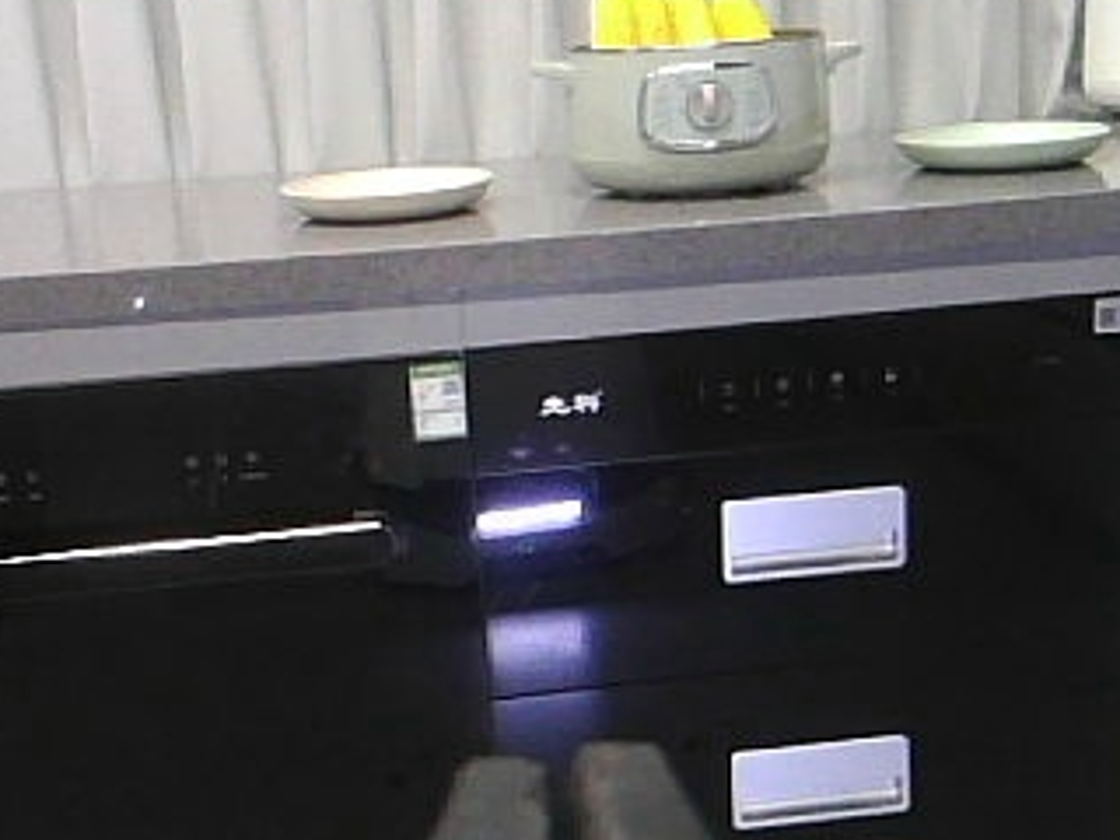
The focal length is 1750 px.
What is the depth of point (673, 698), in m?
1.541
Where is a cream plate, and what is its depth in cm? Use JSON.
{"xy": [355, 194], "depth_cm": 162.3}
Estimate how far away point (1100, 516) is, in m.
1.546
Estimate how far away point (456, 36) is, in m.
1.977
